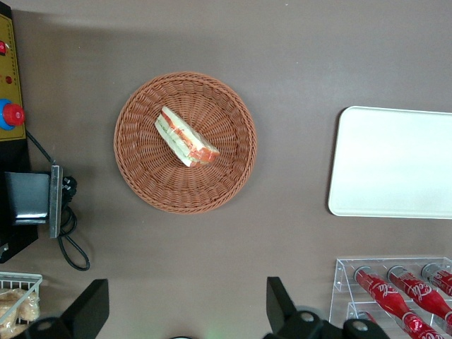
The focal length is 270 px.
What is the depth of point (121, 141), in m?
0.56
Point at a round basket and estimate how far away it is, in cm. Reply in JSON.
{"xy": [141, 176], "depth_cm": 59.5}
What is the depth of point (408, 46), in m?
0.62
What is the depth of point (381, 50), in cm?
61.7
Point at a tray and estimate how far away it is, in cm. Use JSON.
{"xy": [395, 162], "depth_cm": 66.8}
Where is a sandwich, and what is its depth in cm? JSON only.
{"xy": [185, 136], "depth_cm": 51.2}
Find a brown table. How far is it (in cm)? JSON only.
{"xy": [296, 56], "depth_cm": 60.6}
